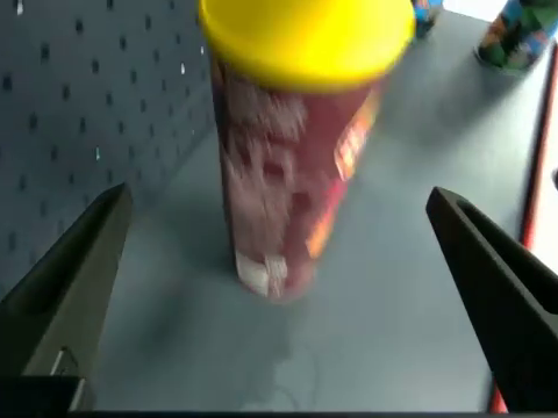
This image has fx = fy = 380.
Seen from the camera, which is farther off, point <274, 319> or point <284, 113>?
point <274, 319>
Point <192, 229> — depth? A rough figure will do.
about 317 mm
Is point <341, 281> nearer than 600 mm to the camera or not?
yes
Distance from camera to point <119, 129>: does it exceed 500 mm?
no
